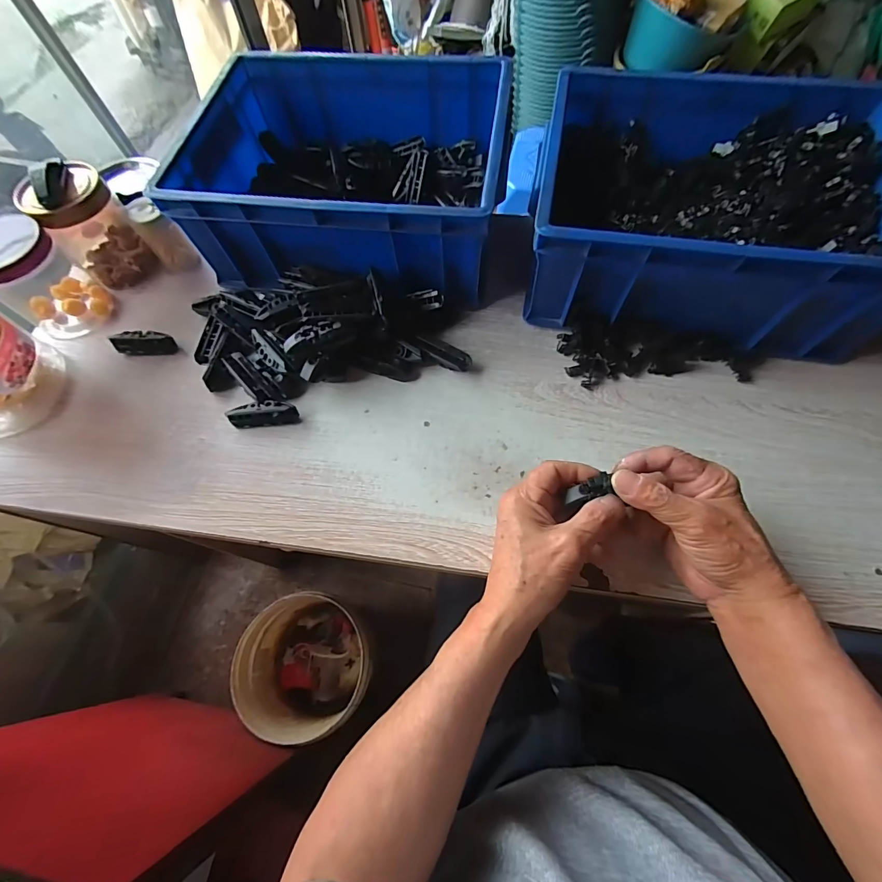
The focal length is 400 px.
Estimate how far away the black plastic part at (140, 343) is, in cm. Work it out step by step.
Opposite edges: (110, 342), (177, 342)
True size: about 7.6 cm
Size in pixels = 177 - 110 = 67 px
Depth = focal length * true size / size in pixels = 400 * 7.6 / 67 = 45.4 cm
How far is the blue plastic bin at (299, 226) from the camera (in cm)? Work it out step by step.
Opposite edges: (151, 185), (502, 182)
True size: about 42.0 cm
Size in pixels = sqrt((502 - 151)^2 + (185 - 182)^2) = 351 px
Depth = focal length * true size / size in pixels = 400 * 42.0 / 351 = 47.9 cm
